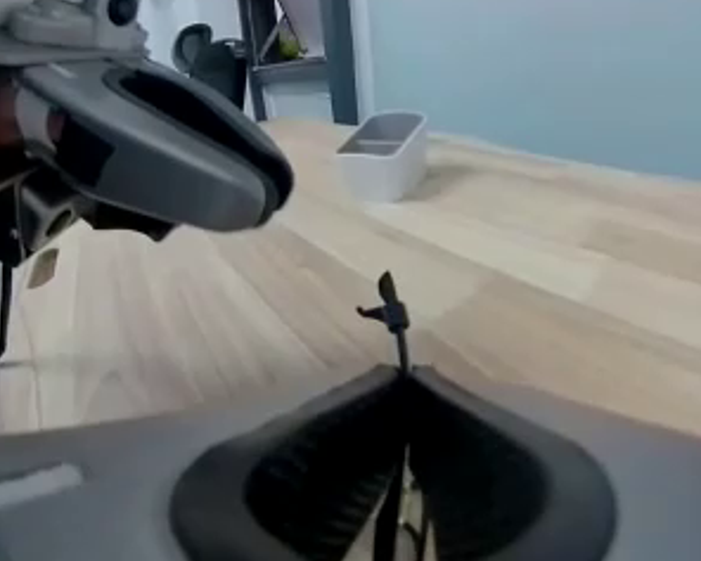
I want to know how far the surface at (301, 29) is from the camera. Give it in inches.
It's 63.5 inches away.
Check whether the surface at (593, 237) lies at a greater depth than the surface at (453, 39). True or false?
False
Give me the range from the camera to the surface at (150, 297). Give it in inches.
Approximately 12.9 inches.
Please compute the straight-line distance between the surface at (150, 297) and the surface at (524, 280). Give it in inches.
The distance is about 13.0 inches.
